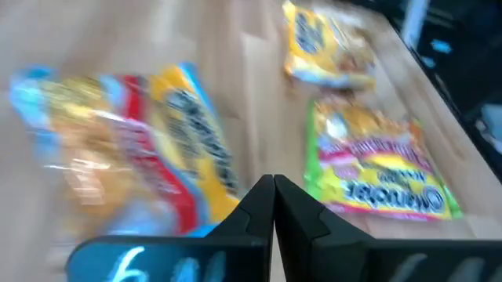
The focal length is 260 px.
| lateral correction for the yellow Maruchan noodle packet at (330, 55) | 8 centimeters right |
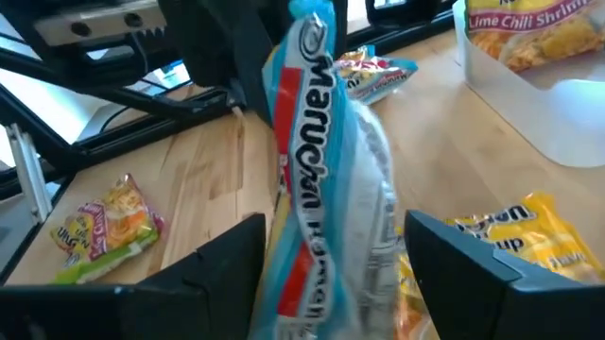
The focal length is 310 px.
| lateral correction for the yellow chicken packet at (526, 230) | 12 centimeters right |
